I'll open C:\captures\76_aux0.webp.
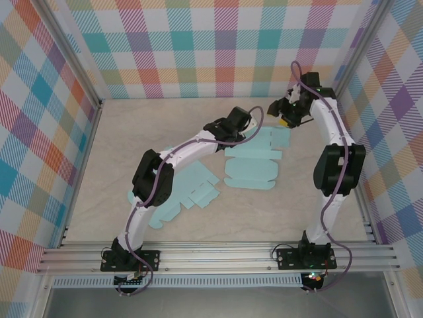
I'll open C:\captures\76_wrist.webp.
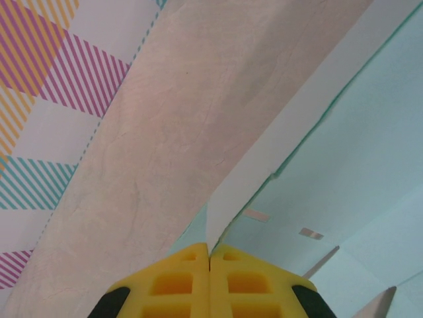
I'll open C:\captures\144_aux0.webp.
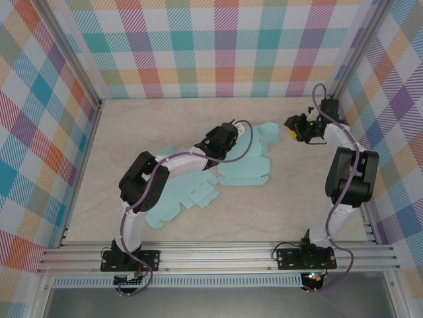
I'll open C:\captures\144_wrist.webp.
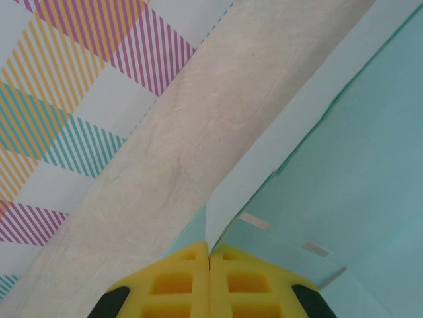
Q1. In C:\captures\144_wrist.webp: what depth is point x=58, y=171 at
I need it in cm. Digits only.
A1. 39.7

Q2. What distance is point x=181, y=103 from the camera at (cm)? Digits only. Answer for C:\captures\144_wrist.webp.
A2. 33.2

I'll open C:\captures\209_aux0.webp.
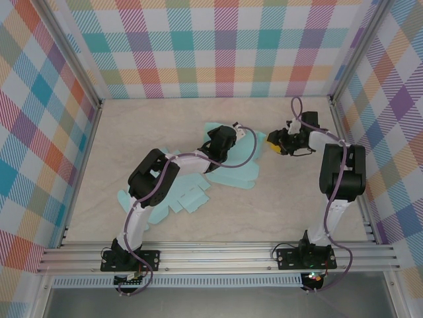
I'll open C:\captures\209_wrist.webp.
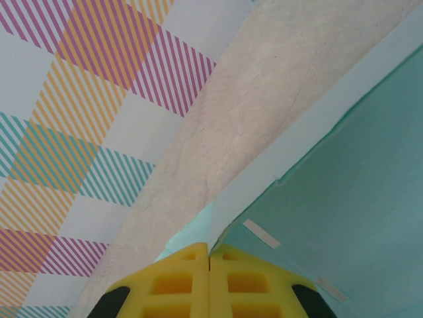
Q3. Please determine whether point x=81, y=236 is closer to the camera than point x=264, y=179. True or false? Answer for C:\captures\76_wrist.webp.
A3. false

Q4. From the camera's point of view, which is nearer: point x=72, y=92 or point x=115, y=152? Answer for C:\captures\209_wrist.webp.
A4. point x=72, y=92

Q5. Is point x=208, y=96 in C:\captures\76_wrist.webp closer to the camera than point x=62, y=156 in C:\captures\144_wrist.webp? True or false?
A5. true

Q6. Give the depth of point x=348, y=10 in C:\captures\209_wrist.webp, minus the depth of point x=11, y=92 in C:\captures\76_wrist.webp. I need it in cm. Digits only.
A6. -9.6

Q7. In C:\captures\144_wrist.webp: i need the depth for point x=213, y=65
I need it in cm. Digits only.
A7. 31.7

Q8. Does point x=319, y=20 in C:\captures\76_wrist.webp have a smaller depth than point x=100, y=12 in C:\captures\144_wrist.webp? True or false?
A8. true

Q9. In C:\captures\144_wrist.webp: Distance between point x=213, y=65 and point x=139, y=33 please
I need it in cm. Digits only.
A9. 10.6

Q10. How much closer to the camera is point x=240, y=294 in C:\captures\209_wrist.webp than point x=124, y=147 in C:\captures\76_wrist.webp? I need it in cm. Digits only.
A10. 26.7

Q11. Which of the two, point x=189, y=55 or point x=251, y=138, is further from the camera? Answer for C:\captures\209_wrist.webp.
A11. point x=189, y=55

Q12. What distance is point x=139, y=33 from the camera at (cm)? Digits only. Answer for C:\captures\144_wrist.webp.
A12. 32.8

